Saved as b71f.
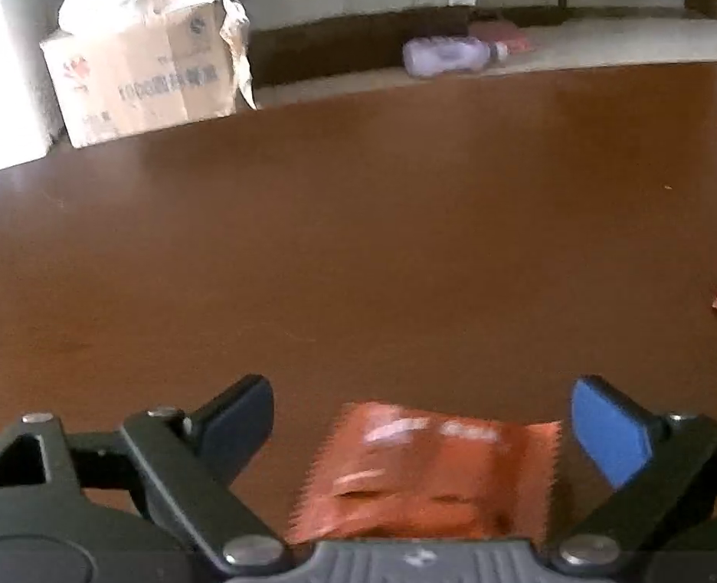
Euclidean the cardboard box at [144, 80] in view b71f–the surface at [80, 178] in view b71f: 109cm.
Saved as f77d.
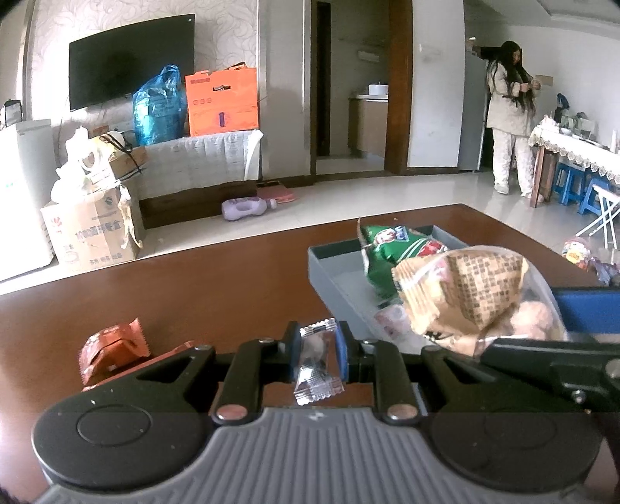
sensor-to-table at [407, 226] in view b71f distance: 27cm.
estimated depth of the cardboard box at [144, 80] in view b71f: 129cm.
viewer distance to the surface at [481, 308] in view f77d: 8cm.
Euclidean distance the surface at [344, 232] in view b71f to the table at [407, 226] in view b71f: 3cm.
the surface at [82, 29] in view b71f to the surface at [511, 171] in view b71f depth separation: 93cm.
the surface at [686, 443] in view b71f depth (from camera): 9cm.
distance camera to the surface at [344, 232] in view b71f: 27cm.
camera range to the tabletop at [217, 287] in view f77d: 29cm.
